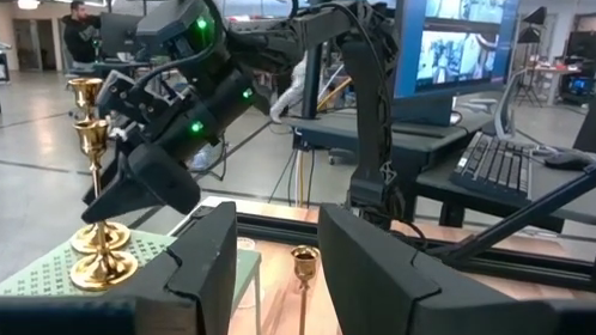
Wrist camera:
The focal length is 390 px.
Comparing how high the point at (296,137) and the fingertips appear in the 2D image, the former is higher.
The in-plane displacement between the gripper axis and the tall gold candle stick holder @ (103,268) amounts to 156 mm left and 194 mm down.
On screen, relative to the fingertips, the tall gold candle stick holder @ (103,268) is lower.
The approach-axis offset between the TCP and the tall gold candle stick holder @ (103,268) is 235 mm.
